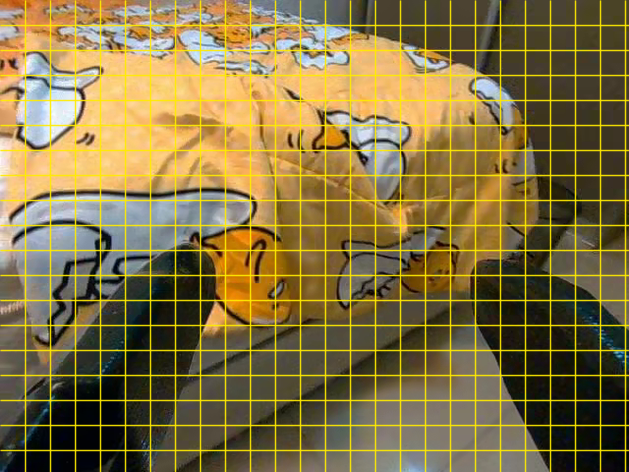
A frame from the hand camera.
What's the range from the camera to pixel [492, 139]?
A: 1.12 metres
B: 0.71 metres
B
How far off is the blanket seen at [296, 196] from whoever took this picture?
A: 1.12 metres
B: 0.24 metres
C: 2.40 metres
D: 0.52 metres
D
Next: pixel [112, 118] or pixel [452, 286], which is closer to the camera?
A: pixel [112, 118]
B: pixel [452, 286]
A
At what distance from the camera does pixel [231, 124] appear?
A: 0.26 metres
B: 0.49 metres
B
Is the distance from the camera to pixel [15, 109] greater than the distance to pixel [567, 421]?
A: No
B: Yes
B
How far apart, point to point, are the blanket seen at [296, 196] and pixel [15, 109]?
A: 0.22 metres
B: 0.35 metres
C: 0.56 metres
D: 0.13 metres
B
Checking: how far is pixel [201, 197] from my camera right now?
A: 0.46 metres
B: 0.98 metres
A
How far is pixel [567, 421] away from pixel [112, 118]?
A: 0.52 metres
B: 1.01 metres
A
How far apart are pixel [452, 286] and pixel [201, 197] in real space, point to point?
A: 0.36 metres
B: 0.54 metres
B
